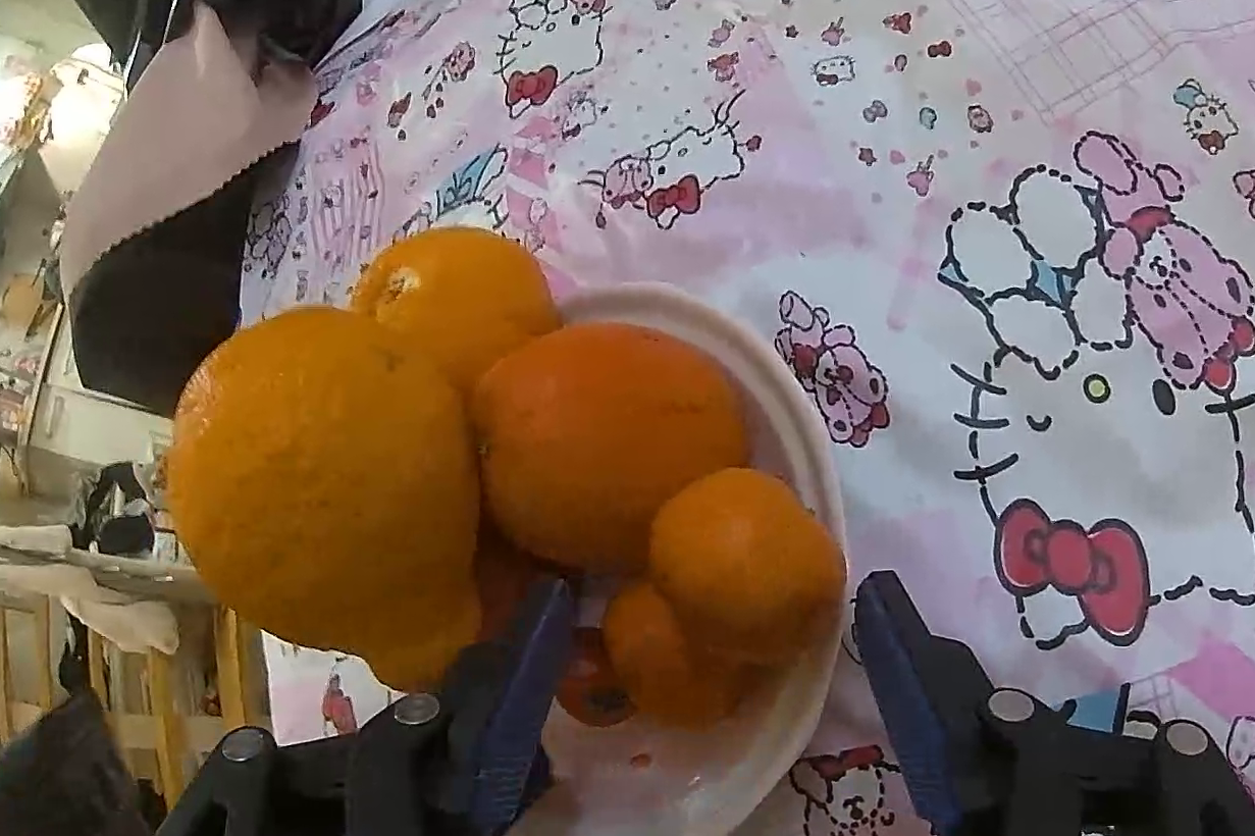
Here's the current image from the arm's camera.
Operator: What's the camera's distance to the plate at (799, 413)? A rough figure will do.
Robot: The estimated depth of the plate at (799, 413) from the camera is 164 mm.
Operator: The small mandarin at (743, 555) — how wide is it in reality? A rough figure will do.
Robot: Edge to edge, the small mandarin at (743, 555) spans 40 mm.
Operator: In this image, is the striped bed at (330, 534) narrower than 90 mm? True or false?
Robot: I'd need a view that shows the striped bed, and this one doesn't.
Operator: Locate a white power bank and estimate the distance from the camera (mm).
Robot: I can't answer that: there isn't a white power bank in the photo.
